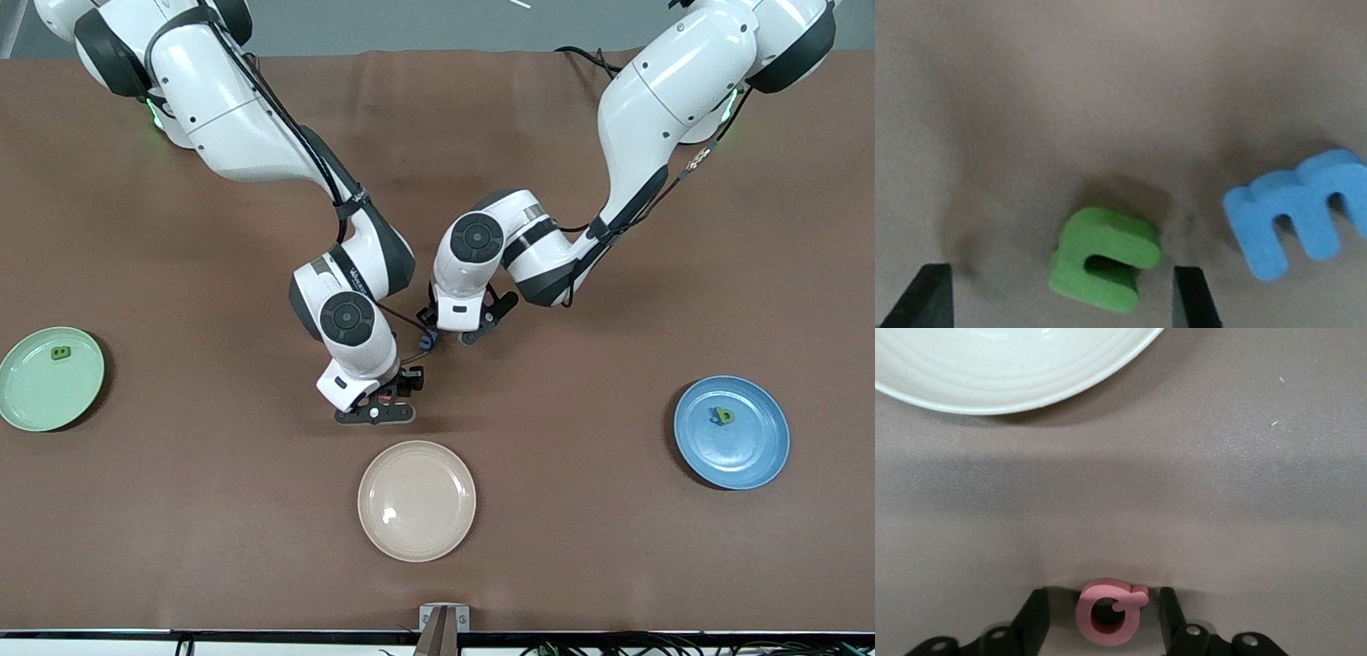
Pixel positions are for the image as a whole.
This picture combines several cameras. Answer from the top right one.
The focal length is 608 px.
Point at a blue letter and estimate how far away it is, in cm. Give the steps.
Position in the image: (1309, 213)
Edges: (1291, 169), (1326, 259)
Span in the image = √((1326 − 1291)² + (259 − 169)²) = 97 px
True span ≈ 2.4 cm
Depth = focal length × true span ÷ span in the image = 608 × 2.4 ÷ 97 = 15.0 cm
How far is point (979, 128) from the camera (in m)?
0.143
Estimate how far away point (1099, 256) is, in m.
0.152
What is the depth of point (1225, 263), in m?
0.155
